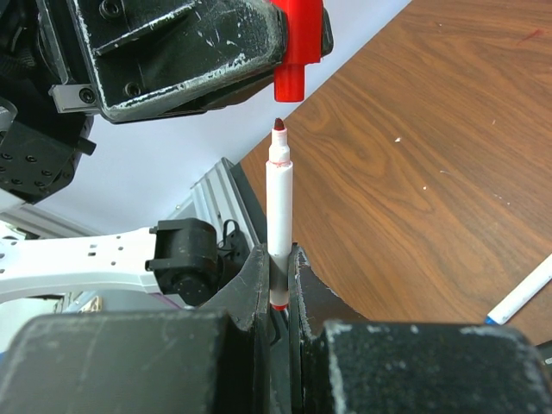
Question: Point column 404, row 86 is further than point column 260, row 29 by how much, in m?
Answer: 0.396

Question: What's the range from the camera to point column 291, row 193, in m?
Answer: 0.119

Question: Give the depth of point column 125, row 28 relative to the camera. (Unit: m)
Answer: 0.127

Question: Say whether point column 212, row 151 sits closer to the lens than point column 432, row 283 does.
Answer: no

